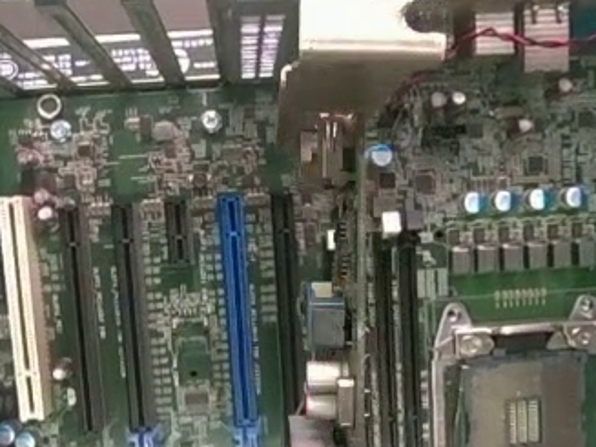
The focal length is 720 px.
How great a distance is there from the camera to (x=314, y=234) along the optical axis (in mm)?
287

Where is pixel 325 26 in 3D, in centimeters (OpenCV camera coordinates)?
(0.4, -3.0, 11.6)

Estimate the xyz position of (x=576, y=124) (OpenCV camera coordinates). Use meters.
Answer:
(0.113, -0.039, 0.297)

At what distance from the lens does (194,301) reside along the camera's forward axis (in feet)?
0.934

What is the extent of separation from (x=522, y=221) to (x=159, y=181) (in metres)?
0.147

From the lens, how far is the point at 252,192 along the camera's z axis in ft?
0.943

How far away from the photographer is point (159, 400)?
0.928 feet

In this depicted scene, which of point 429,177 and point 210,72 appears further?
point 429,177

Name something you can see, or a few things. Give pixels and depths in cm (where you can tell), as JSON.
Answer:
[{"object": "green motherboard", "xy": [534, 270], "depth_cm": 29.5}, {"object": "square silver processor socket", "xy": [520, 416], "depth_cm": 29.4}, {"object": "gpu", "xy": [321, 405]}]

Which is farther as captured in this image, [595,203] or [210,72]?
[595,203]

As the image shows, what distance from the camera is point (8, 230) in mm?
268

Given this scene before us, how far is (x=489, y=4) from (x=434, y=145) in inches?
2.19

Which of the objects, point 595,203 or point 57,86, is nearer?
point 57,86

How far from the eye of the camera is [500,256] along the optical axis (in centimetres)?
29.1

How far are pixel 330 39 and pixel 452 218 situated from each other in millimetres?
188

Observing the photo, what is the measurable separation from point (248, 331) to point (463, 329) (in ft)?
0.285

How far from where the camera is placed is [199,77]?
0.884 feet

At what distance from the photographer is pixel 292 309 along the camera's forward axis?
284mm
